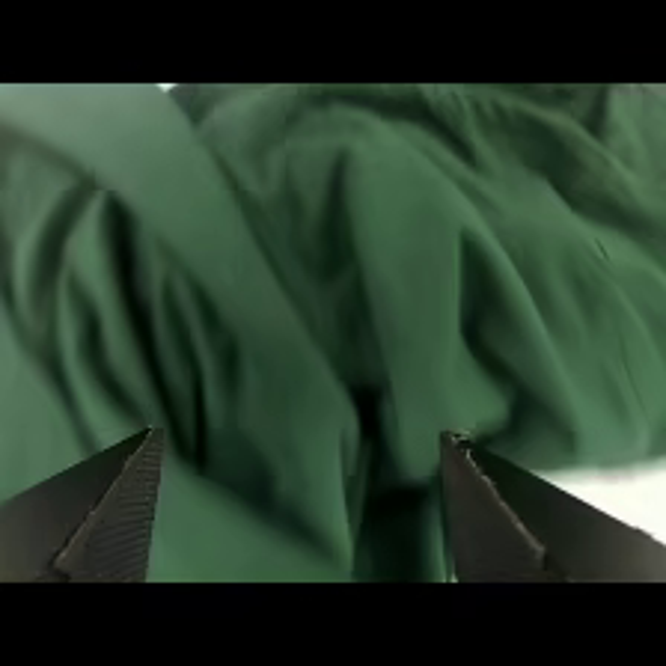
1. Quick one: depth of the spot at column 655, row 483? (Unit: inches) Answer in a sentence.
The range from the camera to the spot at column 655, row 483 is 10.4 inches.
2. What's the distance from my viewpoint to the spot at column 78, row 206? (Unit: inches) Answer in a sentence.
From the lens, the spot at column 78, row 206 is about 10.9 inches away.
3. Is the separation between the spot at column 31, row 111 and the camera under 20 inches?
Yes
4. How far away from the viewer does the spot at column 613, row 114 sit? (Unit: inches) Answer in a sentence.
The image puts the spot at column 613, row 114 at a depth of 10.9 inches.
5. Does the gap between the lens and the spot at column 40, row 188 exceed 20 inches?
No
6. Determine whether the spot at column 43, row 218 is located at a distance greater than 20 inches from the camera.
No
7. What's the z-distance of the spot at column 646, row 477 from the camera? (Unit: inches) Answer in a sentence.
The image puts the spot at column 646, row 477 at a depth of 10.4 inches.
